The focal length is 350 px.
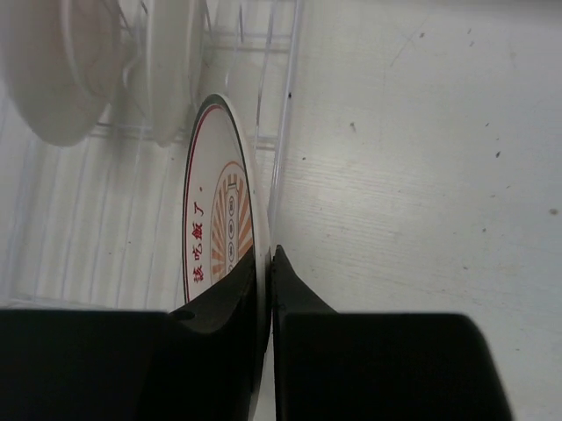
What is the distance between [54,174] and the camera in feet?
1.26

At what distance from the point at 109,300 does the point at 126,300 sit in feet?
0.06

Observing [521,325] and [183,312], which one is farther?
[521,325]

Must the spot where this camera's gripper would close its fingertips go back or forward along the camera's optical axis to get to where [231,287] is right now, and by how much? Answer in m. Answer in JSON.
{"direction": "back", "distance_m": 0.053}

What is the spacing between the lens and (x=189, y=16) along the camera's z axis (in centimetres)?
25.9

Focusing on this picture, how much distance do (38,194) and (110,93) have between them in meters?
0.15

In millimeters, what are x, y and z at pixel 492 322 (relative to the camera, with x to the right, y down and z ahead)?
(196, 99, 316)

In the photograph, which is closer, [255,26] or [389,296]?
[389,296]

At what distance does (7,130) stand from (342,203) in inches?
15.46

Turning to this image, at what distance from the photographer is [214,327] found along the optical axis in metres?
0.06

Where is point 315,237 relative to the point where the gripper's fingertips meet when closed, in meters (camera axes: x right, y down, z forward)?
(0.040, 0.005, 0.194)

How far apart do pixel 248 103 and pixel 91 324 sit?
14.08 inches

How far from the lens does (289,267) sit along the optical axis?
0.12 m

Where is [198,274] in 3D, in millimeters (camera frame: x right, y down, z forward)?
(-52, 37, 217)

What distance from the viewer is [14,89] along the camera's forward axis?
234 millimetres

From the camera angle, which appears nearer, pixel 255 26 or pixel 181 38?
pixel 181 38

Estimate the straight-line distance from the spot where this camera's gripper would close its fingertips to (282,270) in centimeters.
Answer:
3.8

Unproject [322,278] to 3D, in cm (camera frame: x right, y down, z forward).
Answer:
(4.1, 6.2, 33.8)

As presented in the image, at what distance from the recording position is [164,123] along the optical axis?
0.28 metres

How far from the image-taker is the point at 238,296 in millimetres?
89

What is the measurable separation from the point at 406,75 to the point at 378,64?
30 millimetres

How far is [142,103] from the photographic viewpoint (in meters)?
0.38

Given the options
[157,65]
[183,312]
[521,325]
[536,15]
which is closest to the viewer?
[183,312]

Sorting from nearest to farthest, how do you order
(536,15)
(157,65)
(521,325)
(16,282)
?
(157,65) → (521,325) → (536,15) → (16,282)

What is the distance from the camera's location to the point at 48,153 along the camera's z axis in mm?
387

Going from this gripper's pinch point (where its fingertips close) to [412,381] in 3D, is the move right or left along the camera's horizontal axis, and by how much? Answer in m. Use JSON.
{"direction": "right", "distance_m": 0.018}

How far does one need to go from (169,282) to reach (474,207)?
31.3 cm
